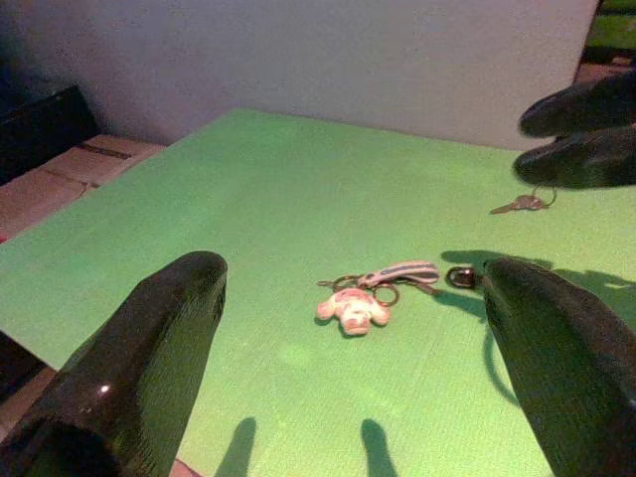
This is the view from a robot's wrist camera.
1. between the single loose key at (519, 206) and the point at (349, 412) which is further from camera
the single loose key at (519, 206)
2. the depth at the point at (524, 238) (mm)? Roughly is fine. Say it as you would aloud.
three hundred ninety-four millimetres
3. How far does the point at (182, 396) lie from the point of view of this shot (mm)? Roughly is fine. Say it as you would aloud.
seventy-seven millimetres
